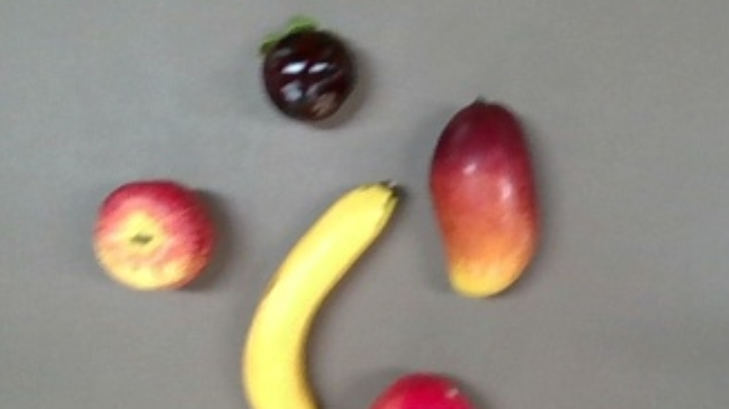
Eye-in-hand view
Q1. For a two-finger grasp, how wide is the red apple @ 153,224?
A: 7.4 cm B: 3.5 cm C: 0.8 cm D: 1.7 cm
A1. A

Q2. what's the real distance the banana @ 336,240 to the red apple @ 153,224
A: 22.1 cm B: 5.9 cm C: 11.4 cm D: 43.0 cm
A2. C

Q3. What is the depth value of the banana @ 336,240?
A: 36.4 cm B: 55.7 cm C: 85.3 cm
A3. B

